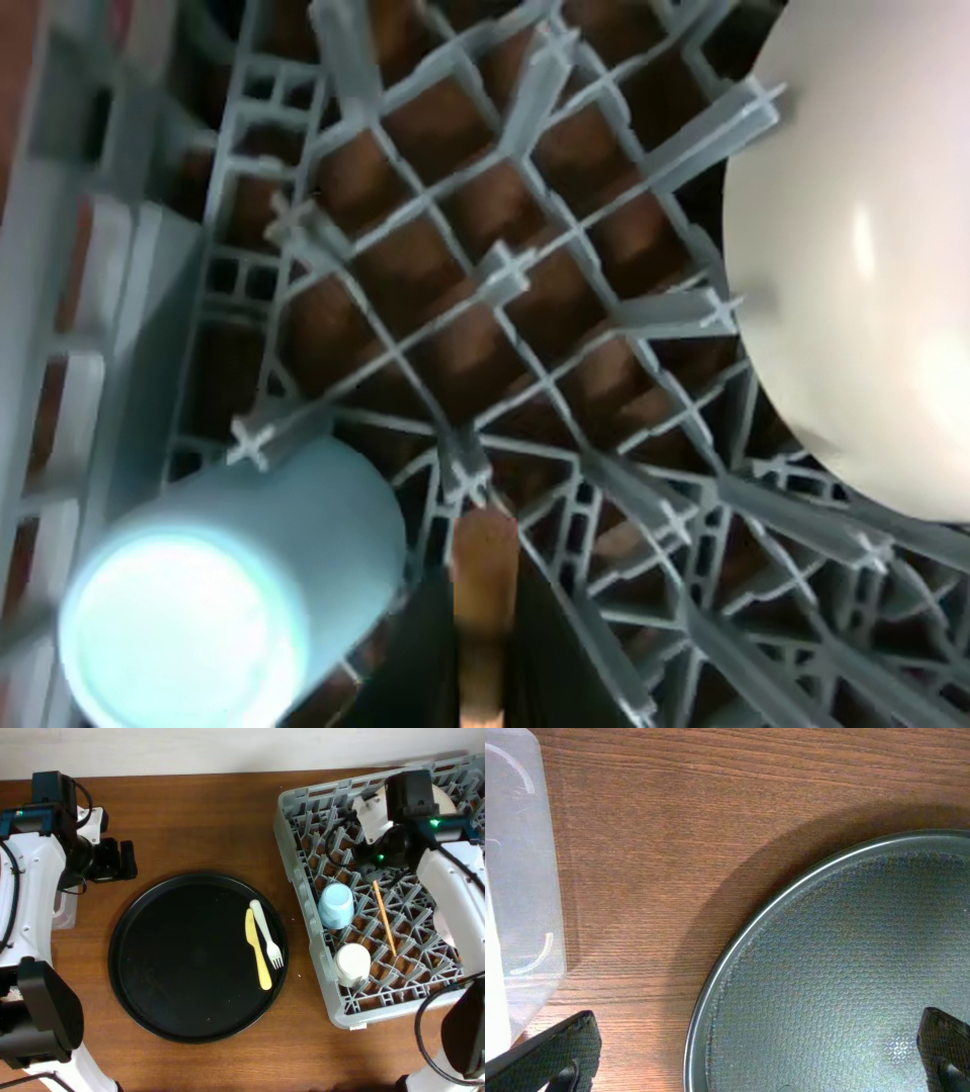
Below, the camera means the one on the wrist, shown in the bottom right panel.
gripper advance to level with the tub at pixel (498, 879):
11.0 cm
sideways and up-down fingertip shift to the tub at pixel (498, 879):
15.5 cm to the left, 0.4 cm up
the tray at pixel (893, 960) lateral position vs fingertips:
10.8 cm to the right
the tray at pixel (893, 960) depth from viewpoint:
26.6 cm
